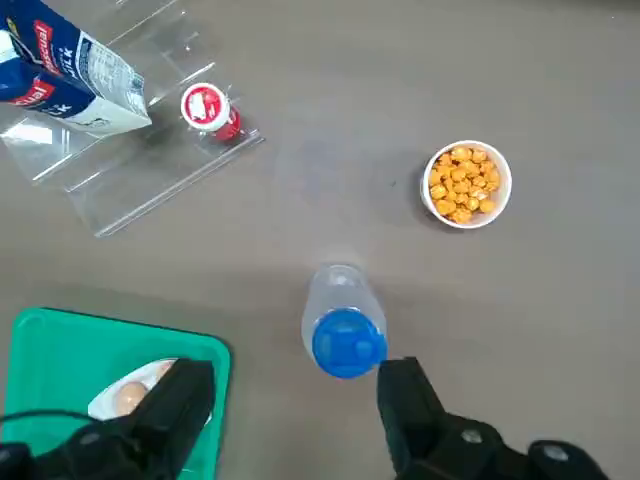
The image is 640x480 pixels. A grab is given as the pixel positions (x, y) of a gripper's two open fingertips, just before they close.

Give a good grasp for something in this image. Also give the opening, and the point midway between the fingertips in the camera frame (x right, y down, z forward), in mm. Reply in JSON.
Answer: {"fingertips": [[193, 136], [229, 88]], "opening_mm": 75, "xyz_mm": [-142, -168, 492]}

